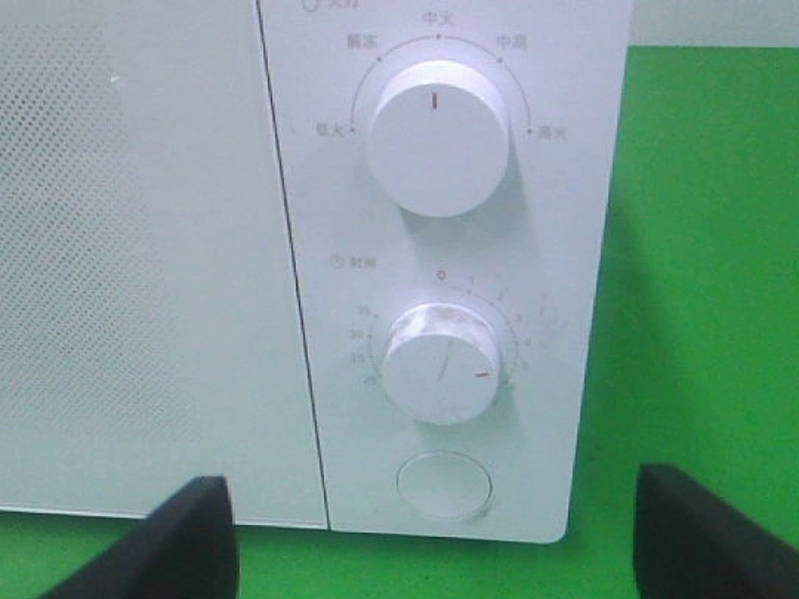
Side to side, the width of the small round white button at pixel (446, 485) is about 1.4 inches.
The small round white button at pixel (446, 485) is at a depth of 10.7 inches.
